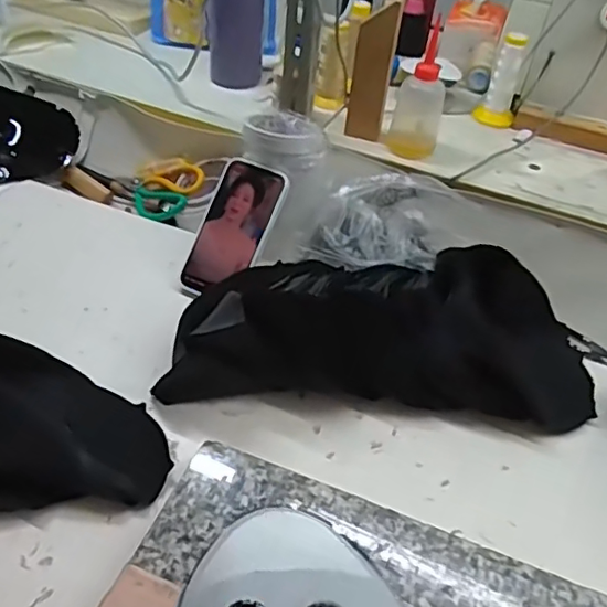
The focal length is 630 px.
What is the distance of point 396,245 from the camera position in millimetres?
756

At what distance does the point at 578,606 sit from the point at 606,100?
2.276ft

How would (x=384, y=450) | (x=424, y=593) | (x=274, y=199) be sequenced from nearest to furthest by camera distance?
(x=424, y=593) → (x=384, y=450) → (x=274, y=199)

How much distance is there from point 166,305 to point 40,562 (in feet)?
1.001

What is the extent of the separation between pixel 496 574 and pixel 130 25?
1.036m

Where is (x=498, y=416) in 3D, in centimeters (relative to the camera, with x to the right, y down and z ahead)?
(19.2, 11.2, 62.5)

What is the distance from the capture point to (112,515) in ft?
1.718

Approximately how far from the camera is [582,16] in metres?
0.850

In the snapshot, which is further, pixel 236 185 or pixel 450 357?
pixel 236 185

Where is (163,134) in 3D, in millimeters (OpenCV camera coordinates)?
(-233, -282, 1045)

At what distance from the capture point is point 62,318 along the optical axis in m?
0.690

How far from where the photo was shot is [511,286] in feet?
2.269

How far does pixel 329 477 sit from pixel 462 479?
0.125 metres

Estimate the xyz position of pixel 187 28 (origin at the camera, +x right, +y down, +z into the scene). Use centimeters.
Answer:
(-19.3, -45.6, 103.7)

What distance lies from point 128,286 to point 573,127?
623mm

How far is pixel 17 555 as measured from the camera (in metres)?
0.492

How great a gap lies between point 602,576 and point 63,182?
827 millimetres

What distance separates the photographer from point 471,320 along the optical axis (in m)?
0.649

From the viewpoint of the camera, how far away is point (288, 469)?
21.52 inches

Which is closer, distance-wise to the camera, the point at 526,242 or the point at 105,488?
the point at 105,488

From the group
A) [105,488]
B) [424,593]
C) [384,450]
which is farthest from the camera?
[384,450]

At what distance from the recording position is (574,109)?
0.884m

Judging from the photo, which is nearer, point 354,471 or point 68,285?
point 354,471
